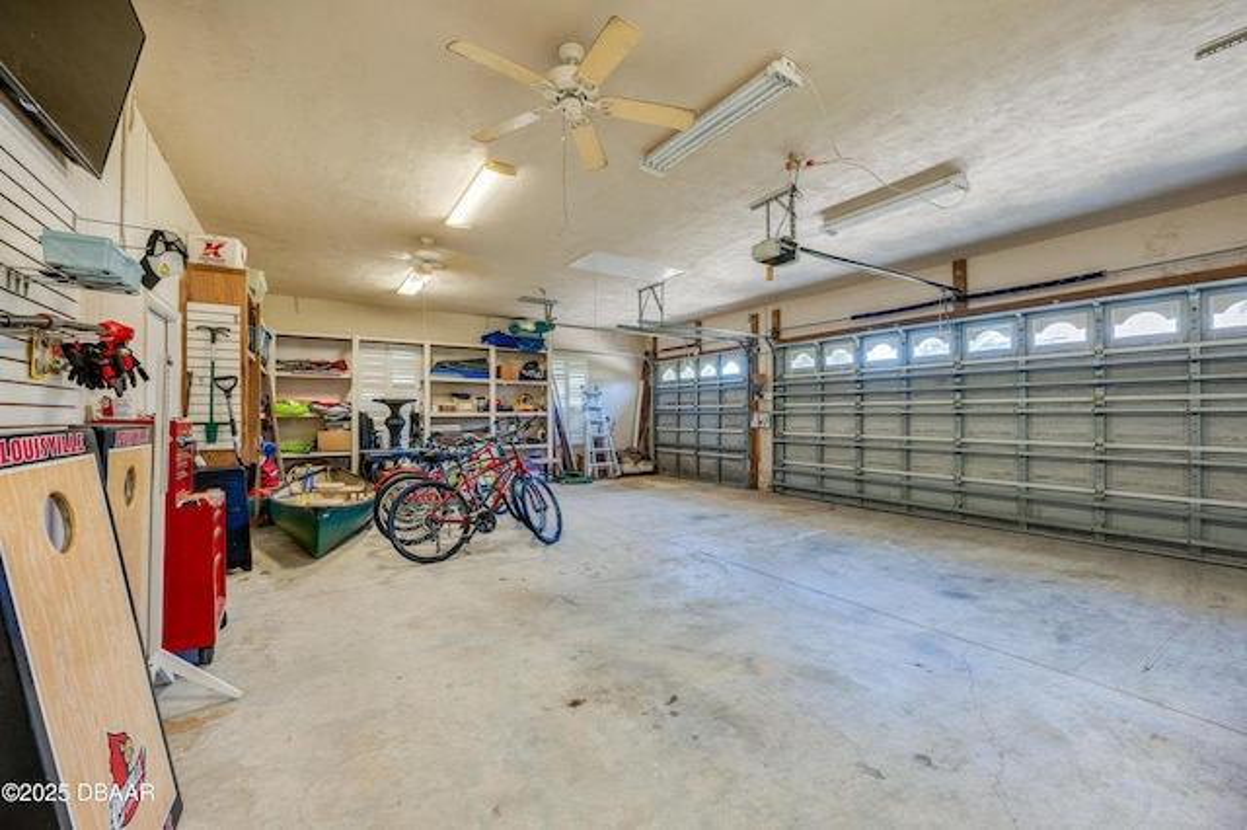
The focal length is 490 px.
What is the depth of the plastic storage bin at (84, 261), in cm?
164.4
